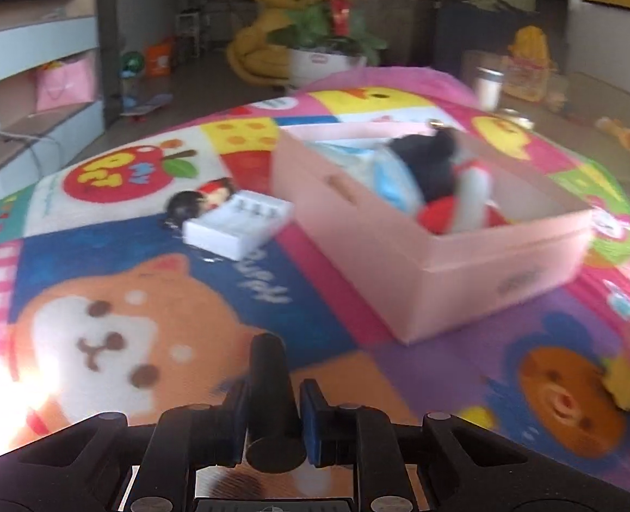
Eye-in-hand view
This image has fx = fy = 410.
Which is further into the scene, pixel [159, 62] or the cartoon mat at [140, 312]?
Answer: pixel [159, 62]
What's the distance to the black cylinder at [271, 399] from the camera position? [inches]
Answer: 5.2
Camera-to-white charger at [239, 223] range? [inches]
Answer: 11.7
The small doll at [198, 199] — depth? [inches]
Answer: 11.6
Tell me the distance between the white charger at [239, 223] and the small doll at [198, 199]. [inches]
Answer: 1.4
